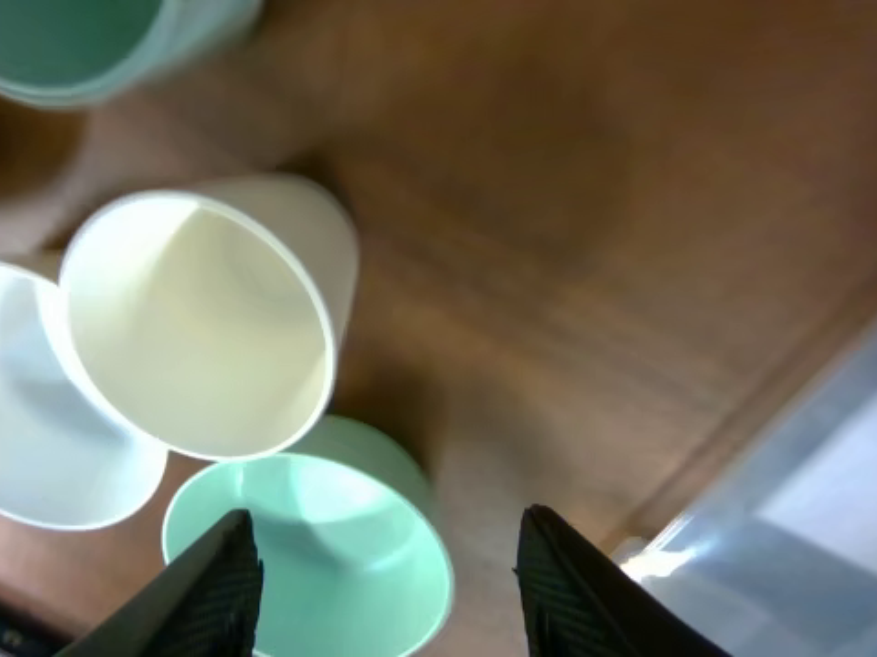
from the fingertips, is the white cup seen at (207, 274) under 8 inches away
Yep
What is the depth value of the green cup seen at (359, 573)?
Around 11.5 inches
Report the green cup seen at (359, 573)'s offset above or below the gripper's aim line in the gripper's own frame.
Down 6.5 inches
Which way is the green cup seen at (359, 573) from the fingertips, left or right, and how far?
Left 0.7 inches
